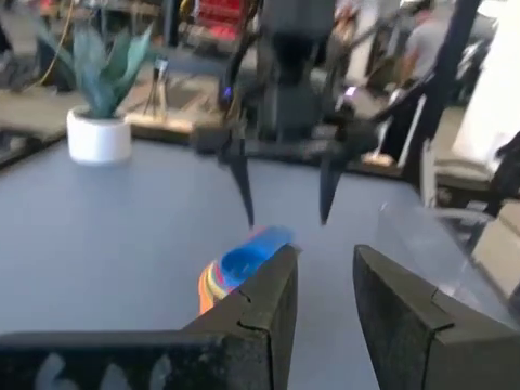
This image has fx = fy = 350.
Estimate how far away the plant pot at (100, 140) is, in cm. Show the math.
True size ≈ 7.9 cm
Edges: (99, 119), (99, 165)
Size in the image = 165 - 119 = 46 px
Depth = focal length · true size / size in the image = 350 · 7.9 / 46 = 60.1 cm
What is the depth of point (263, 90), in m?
0.338
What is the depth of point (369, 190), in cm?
73.2
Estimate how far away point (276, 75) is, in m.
0.312
